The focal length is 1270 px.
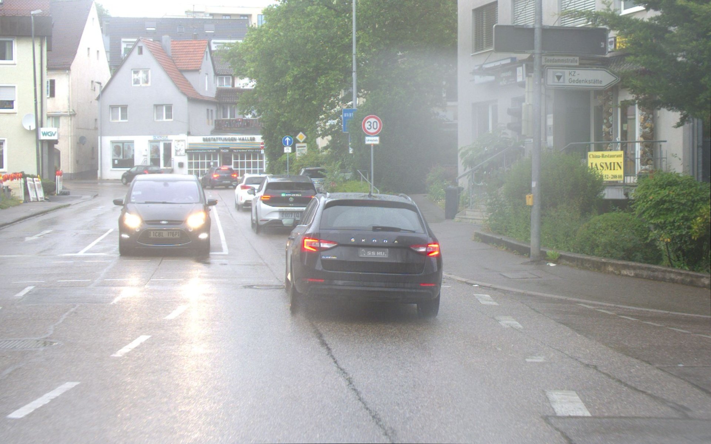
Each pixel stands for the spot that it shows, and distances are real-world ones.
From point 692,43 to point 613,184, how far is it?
9.18 m

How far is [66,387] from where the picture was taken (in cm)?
955

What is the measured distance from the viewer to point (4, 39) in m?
71.7

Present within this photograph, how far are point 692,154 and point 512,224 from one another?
184 inches

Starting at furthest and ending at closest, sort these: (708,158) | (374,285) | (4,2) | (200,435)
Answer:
(4,2) → (708,158) → (374,285) → (200,435)

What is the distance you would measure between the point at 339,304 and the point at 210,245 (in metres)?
9.28

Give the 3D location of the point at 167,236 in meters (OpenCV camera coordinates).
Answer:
(-3.65, 0.38, 24.97)

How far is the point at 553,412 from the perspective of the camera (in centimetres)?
915

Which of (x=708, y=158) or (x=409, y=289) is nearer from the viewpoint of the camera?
(x=409, y=289)

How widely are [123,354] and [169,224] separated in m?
13.3

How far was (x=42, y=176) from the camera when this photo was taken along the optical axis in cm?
6304

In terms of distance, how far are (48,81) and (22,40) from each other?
279cm

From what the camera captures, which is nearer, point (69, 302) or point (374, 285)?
point (374, 285)

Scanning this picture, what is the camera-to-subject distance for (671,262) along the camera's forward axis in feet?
76.9

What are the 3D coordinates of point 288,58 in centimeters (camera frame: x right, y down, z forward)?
(-257, -626, 5025)

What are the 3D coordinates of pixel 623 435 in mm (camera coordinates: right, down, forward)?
(1773, 1419, 8317)

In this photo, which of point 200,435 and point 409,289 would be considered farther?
point 409,289

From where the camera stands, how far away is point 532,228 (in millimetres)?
25681

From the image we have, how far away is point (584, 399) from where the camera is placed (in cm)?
979

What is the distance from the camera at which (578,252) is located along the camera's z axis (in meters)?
22.6

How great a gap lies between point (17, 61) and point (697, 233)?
184 ft

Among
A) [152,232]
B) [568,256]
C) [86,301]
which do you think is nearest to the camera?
[86,301]

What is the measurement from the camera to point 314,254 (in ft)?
45.8
